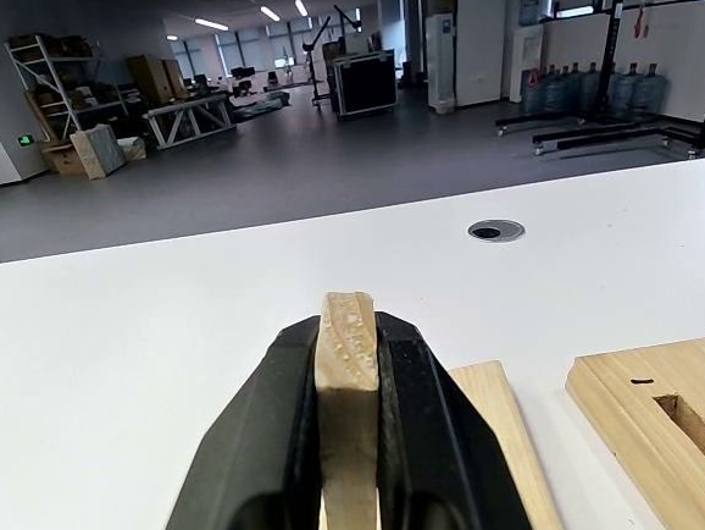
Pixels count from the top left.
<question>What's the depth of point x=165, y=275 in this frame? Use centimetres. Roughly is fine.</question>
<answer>43 centimetres</answer>
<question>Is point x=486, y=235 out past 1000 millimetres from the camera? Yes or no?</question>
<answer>No</answer>
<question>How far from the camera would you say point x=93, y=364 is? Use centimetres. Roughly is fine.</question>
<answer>30 centimetres</answer>
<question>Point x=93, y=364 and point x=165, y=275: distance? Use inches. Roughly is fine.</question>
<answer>6 inches</answer>
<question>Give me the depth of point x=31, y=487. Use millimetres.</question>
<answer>205 millimetres</answer>
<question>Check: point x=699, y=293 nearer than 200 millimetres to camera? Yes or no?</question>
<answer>No</answer>
